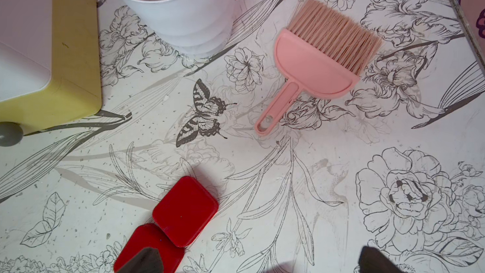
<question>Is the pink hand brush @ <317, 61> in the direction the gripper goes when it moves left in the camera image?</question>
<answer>no</answer>
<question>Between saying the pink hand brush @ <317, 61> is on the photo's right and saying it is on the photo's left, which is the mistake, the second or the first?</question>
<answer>the second</answer>
